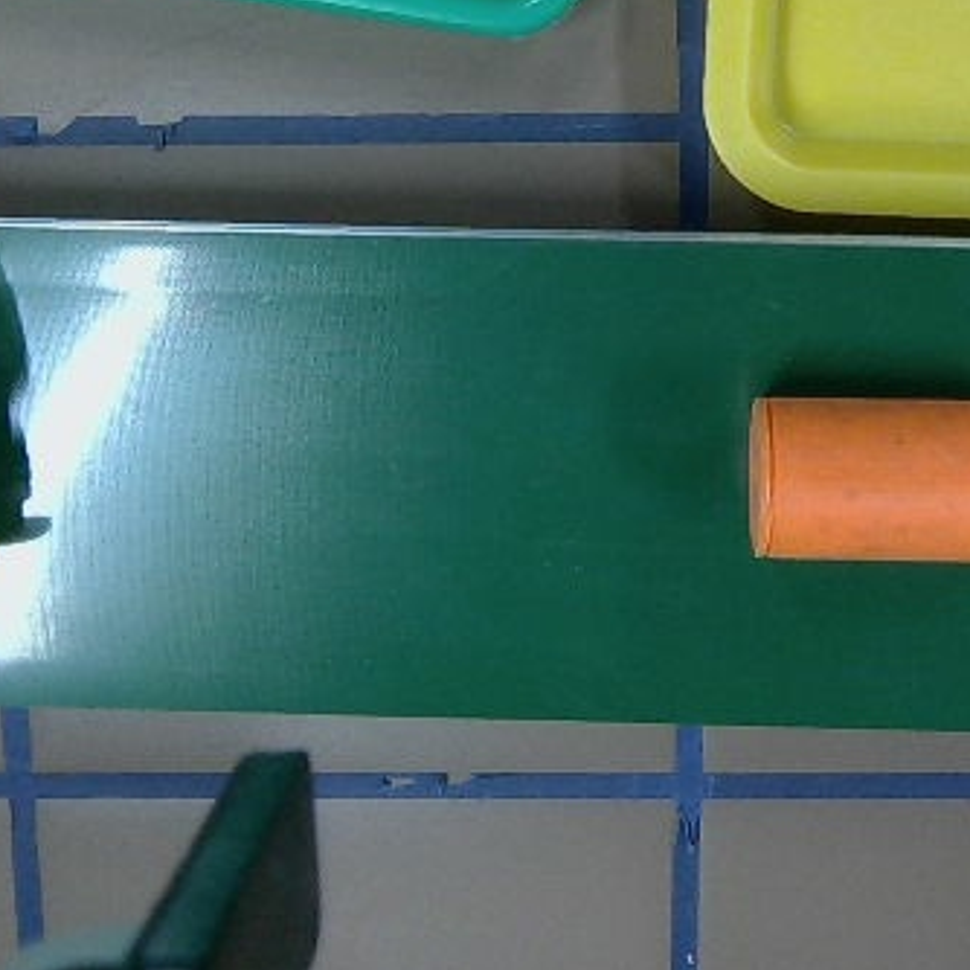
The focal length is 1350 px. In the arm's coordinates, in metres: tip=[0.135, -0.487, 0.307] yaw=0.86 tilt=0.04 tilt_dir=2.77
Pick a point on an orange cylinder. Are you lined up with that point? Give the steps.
Orange cylinder: at (858, 477)
Going straight down, the gripper lands at: (671, 426)
Offset right in the picture ≈ 0.051 m
Offset up in the picture ≈ -0.012 m
Picture right, in the arm's axes = (cos(yaw), sin(yaw)) = (cos(0.86), sin(0.86)) = (0.652, 0.758)
Picture up, in the arm's axes = (-sin(yaw), cos(yaw)) = (-0.758, 0.652)
Move = offset right × picture right + offset up × picture up = 0.051 × (0.652, 0.758) + (-0.012) × (-0.758, 0.652) = (0.042, 0.031) m
Target = tip + move = (0.135, -0.487) + (0.042, 0.031) = (0.177, -0.456) m
Distance to move = √(0.042² + 0.031²) = 0.052 m
Lined up (within 0.02 m)? 0.052 ≥ 0.02, so no
